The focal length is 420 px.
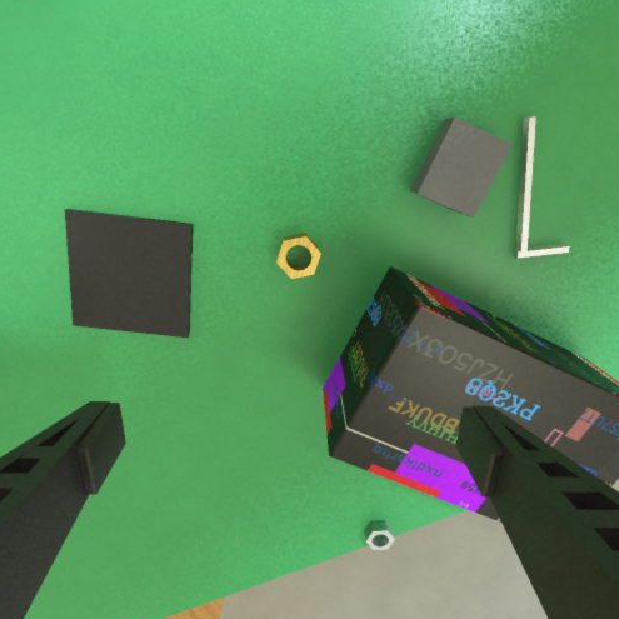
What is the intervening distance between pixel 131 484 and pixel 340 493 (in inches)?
5.15

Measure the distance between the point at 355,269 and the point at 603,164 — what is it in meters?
0.126

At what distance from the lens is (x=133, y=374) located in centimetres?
23.3

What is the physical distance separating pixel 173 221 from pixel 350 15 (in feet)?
0.395

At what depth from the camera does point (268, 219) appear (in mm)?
205

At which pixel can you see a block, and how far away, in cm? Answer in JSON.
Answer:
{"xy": [460, 166], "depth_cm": 18.4}

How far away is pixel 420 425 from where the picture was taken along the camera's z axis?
178mm

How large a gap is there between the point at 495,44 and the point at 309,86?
0.082 meters

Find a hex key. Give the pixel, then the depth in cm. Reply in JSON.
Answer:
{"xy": [525, 200], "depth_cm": 19.9}

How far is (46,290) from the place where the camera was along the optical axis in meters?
0.215

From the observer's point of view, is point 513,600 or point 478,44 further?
point 513,600

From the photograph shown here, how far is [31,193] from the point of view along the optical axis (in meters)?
0.198

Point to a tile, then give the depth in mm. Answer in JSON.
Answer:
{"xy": [129, 273], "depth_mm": 209}

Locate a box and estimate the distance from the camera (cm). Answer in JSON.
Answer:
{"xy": [457, 365], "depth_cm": 16.8}

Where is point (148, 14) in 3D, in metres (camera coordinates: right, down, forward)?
(-0.068, -0.125, 0.174)

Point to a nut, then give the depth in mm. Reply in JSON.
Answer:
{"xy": [304, 268], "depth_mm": 205}

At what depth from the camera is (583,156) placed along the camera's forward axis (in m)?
0.198

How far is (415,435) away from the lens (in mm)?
179

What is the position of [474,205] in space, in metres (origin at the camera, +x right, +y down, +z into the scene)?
(0.075, -0.047, 0.190)

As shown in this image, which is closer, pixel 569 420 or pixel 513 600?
pixel 569 420

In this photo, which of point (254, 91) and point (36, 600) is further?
point (36, 600)

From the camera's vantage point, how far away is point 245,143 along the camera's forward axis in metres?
0.193
